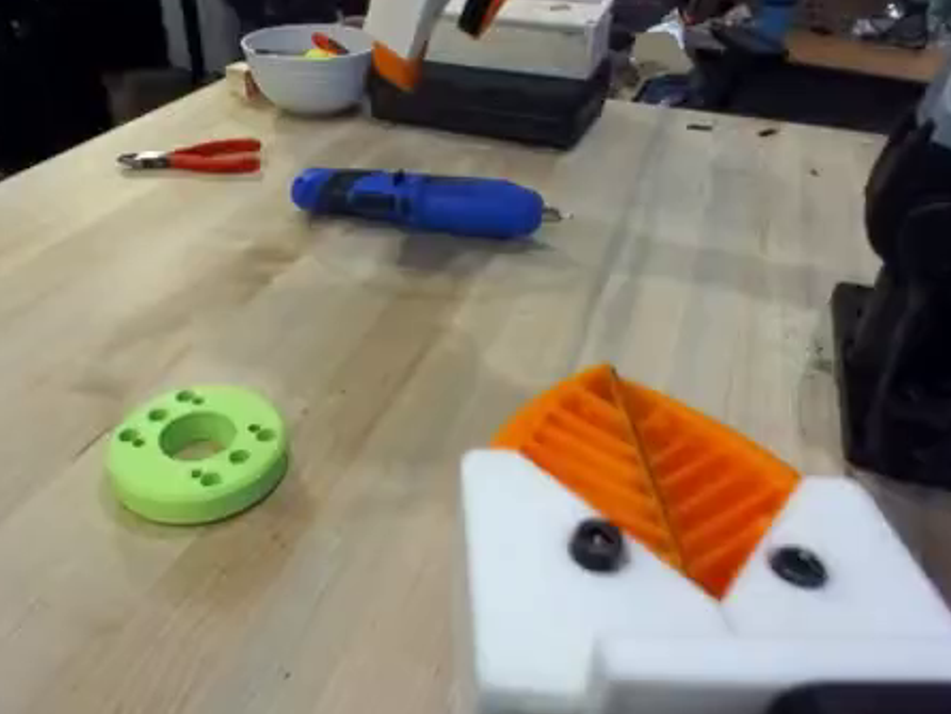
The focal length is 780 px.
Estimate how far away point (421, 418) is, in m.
0.441
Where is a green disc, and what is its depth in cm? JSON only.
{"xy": [201, 442], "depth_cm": 41.5}
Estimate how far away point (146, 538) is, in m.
0.365
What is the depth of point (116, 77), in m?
2.502
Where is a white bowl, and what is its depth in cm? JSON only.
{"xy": [314, 88], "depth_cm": 82.1}
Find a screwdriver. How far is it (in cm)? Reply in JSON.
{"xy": [480, 207], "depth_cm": 59.7}
